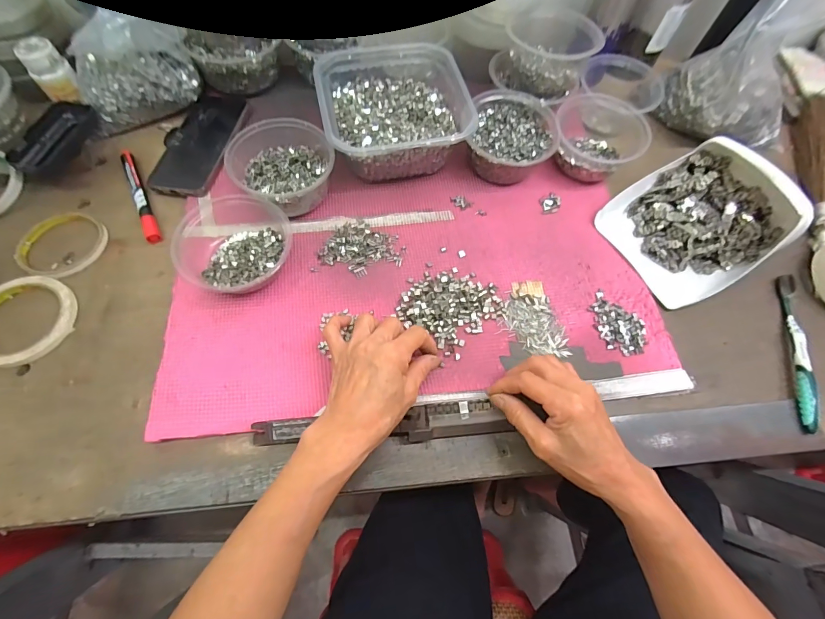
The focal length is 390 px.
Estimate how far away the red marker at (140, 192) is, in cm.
46.8
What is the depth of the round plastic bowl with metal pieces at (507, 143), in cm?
49.2
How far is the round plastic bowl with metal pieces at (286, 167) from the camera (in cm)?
45.5
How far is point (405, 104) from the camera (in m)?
0.459
